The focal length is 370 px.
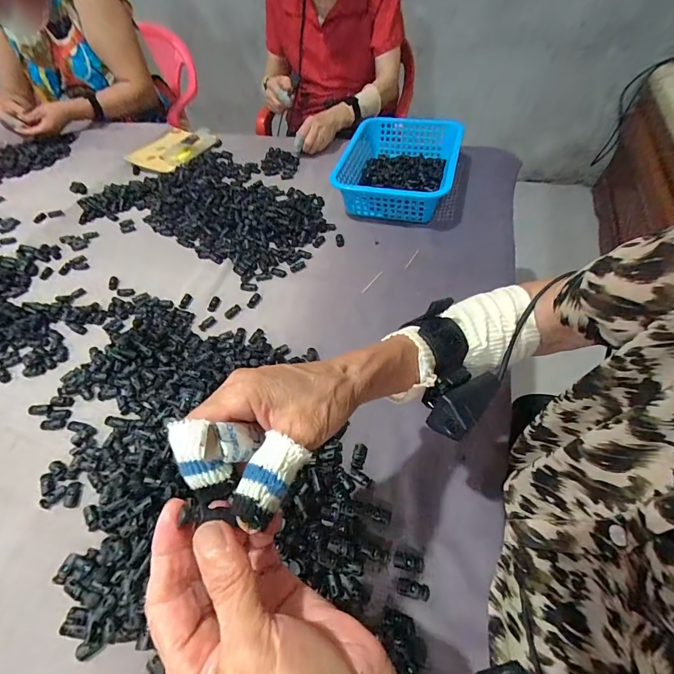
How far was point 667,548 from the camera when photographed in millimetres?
207

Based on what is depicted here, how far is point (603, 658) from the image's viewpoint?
10.09 inches

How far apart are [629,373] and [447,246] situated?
46.6cm

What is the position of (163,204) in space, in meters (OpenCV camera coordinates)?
(-0.376, -0.287, 0.794)

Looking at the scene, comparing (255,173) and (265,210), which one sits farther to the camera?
(255,173)

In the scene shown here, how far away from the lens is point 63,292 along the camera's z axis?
25.61 inches

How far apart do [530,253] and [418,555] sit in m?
1.819

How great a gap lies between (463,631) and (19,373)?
65.9 centimetres

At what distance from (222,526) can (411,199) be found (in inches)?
24.38

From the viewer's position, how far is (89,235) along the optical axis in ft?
2.492

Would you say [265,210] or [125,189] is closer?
[265,210]

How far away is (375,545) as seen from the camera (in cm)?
37.7

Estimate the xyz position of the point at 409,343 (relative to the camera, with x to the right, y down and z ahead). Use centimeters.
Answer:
(5.5, 0.5, 27.7)

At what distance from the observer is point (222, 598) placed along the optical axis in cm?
15.4

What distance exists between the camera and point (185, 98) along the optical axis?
1.371 m

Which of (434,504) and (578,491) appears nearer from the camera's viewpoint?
(578,491)

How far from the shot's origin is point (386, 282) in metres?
0.638

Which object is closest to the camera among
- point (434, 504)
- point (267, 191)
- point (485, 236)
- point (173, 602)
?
point (173, 602)

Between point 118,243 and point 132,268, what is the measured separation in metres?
0.100

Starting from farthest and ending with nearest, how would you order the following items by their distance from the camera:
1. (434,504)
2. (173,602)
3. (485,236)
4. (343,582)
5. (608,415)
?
(485,236) → (434,504) → (343,582) → (608,415) → (173,602)

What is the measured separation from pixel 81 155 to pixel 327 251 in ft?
2.579

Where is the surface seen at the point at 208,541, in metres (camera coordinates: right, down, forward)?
(-0.058, 0.092, 0.165)

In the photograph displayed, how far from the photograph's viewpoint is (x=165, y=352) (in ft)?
1.750
